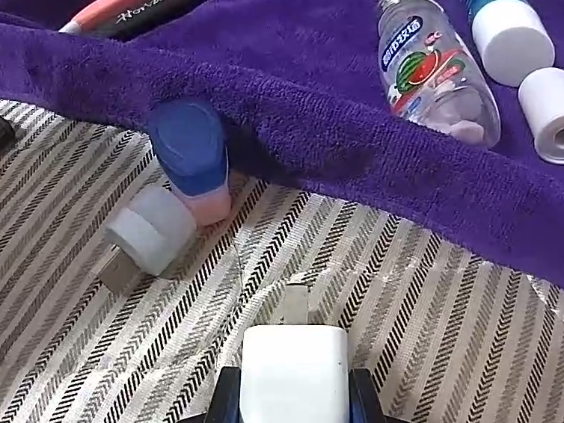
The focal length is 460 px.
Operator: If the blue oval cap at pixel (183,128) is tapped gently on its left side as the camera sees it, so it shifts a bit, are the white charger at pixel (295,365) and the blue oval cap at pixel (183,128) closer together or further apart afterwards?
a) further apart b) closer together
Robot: b
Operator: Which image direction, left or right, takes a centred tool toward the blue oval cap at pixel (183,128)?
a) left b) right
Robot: a
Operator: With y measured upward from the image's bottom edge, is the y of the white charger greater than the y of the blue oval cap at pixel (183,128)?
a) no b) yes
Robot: a
